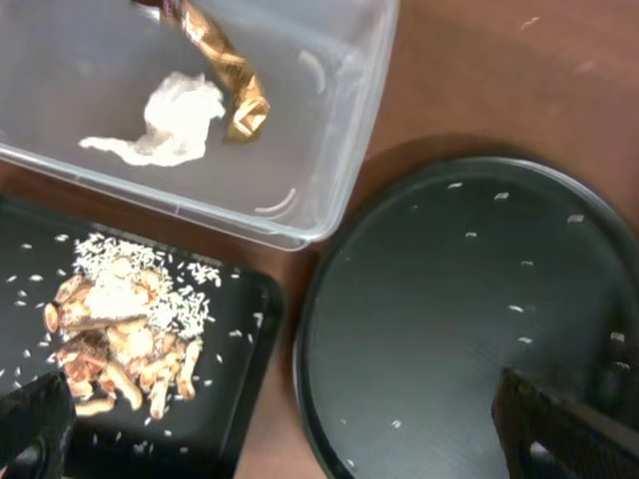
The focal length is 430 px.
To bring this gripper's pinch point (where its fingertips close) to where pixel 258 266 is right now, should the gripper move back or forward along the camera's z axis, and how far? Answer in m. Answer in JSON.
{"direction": "forward", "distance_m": 0.284}

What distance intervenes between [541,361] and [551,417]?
40.2cm

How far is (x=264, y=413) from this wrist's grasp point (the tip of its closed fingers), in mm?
308

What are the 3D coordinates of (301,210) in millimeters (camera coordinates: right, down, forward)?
(-17, -25, 383)

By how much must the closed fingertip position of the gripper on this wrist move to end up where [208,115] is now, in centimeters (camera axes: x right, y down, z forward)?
(-7.7, -12.9, 23.1)

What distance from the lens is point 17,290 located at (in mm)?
331

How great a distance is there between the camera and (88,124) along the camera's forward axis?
348 mm

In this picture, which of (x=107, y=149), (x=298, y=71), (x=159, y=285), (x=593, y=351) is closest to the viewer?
(x=107, y=149)

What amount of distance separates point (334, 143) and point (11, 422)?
348 millimetres

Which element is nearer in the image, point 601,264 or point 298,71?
point 298,71

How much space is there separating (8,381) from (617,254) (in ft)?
1.864

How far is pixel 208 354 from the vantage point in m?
0.364

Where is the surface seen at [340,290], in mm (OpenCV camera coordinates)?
(18, 46, 392)

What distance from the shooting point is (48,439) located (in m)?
0.081

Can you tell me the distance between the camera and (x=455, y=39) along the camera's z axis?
42.8 centimetres

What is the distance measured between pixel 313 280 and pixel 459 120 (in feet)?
0.691

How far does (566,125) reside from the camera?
0.451 meters

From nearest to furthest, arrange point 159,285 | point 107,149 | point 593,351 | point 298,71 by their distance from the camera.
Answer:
point 107,149 < point 159,285 < point 298,71 < point 593,351

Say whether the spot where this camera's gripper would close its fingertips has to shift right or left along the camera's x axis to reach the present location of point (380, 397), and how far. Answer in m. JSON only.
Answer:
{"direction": "right", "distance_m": 0.063}

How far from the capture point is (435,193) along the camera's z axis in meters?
0.413

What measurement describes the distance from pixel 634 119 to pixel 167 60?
47.0 centimetres

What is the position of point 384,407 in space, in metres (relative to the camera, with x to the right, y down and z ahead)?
(0.058, 0.154, 0.398)

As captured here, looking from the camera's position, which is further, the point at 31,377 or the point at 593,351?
the point at 593,351

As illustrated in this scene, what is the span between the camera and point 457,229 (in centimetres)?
41.7

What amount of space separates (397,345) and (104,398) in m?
0.257

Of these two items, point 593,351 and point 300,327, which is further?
point 593,351

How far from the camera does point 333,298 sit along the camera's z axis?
39.0 cm
